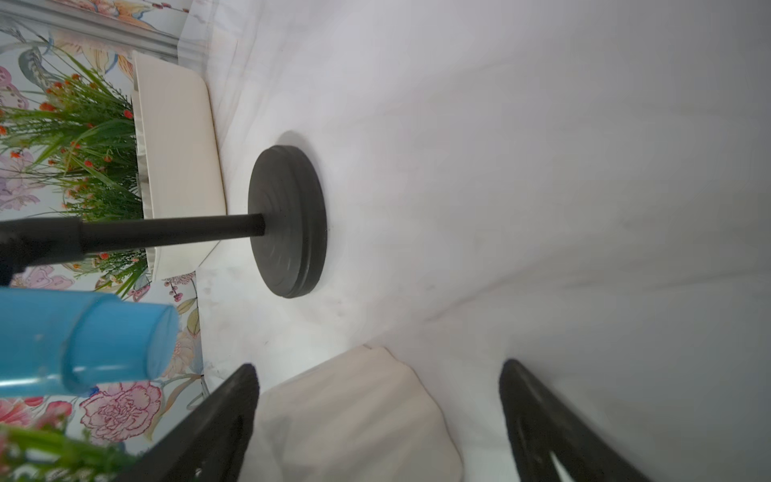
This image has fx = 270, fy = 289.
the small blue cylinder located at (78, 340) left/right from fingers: left: 0.097 m
